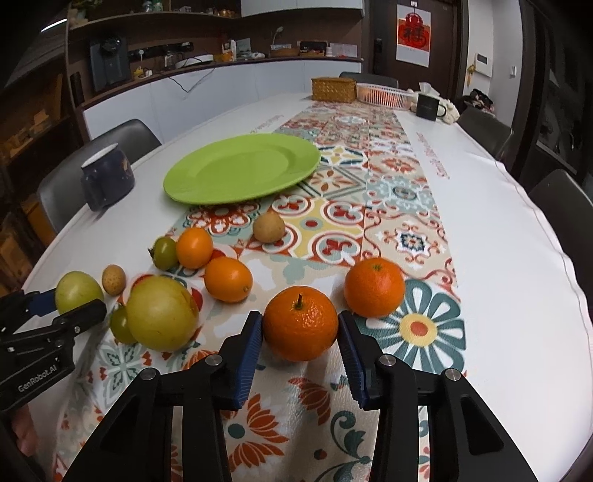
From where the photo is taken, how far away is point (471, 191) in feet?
0.91

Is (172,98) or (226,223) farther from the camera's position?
(172,98)

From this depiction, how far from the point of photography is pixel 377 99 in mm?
708

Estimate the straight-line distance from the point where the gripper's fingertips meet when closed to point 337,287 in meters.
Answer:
0.05

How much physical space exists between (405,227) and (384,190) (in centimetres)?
7.0

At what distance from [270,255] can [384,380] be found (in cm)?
14.2

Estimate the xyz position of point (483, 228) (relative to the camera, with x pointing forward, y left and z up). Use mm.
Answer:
(218, -232, 34)

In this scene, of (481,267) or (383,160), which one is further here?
(383,160)

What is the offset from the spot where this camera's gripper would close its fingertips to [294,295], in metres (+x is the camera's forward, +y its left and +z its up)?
(-0.019, 0.004, 0.017)

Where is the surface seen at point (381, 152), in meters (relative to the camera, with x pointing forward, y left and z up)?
(0.351, -0.141, 0.177)

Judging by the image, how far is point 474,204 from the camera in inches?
10.00

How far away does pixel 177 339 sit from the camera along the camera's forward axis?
0.12 m

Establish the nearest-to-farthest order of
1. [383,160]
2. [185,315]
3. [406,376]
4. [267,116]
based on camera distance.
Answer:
[406,376] < [185,315] < [383,160] < [267,116]

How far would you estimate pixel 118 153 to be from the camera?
0.822 feet

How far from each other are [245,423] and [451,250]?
22.7 centimetres

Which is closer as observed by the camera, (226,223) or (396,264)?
(396,264)

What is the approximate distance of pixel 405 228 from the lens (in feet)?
0.70

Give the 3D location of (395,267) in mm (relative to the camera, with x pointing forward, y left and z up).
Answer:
(140, -62, -8)

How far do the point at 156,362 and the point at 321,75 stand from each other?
204.9 centimetres

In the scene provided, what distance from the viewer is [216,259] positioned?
6.06 inches

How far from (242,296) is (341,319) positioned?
7.2 centimetres

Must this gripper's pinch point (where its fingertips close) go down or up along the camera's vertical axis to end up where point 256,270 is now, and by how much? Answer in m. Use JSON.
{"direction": "up", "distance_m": 0.024}

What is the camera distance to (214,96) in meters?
1.15

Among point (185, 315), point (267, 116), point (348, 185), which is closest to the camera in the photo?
point (185, 315)

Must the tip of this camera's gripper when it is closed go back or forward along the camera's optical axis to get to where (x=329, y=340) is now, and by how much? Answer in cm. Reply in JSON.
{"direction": "back", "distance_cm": 2.4}

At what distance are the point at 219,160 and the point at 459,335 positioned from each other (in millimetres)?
379

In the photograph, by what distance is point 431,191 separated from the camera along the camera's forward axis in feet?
0.88
